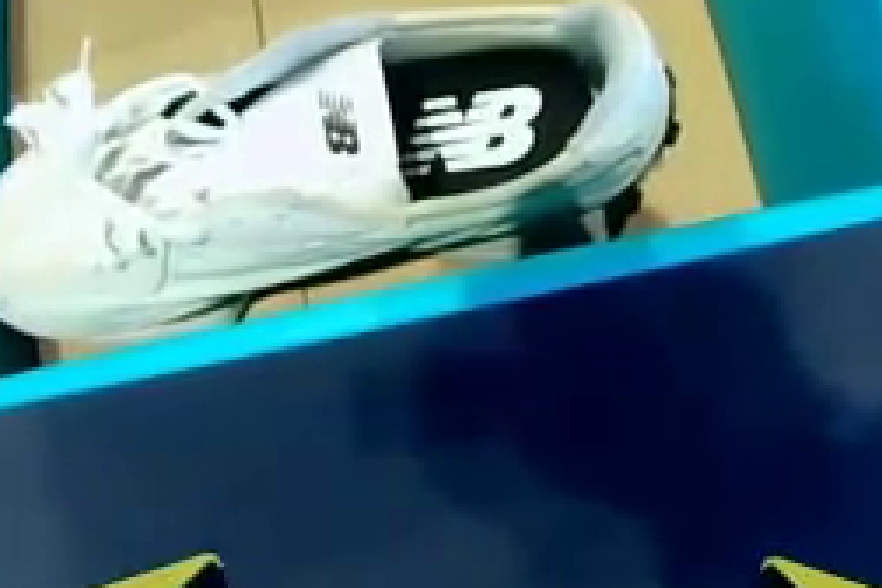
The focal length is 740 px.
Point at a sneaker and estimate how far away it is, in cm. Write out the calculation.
Location: (309, 162)
Edges: (301, 33), (332, 277)
Size in pixels = sqrt((332 - 301)^2 + (277 - 33)^2) = 246 px
True size ≈ 8.0 cm
Distance = focal length * true size / size in pixels = 740 * 8.0 / 246 = 24.1 cm
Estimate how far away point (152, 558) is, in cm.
31.7
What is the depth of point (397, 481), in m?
0.319
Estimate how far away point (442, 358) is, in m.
0.320
